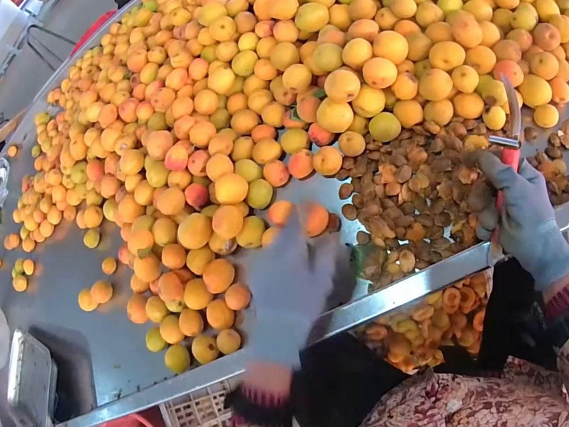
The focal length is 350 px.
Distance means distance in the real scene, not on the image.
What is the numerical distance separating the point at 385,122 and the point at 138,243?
37.1 cm

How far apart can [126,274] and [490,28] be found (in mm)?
714

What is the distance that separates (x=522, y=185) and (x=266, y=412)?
306mm

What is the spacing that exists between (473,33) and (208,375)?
56.1 cm

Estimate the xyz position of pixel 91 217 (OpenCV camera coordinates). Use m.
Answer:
(-0.395, -0.009, 0.637)

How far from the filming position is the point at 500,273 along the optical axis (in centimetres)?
41.3

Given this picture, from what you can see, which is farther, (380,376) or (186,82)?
(186,82)

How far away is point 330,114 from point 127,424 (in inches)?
32.05

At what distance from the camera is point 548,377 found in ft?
0.84

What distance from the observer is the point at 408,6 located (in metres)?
0.42

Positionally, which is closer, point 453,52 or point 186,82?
point 453,52

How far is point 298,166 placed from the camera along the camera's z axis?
45.9 centimetres

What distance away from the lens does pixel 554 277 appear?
0.773 ft

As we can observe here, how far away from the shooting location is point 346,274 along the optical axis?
431mm

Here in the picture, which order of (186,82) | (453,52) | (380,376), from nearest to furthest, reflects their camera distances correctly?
(453,52), (380,376), (186,82)

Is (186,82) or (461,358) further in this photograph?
(186,82)

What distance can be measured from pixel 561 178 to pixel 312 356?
393 millimetres

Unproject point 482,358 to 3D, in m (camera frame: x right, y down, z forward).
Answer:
(0.265, 0.192, 0.389)

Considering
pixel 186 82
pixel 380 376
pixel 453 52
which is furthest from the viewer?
pixel 186 82

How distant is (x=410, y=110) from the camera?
425mm

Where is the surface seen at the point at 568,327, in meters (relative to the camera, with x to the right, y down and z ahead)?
(0.244, 0.090, 0.218)

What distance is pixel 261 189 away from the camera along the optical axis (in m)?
0.48

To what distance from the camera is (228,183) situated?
468mm
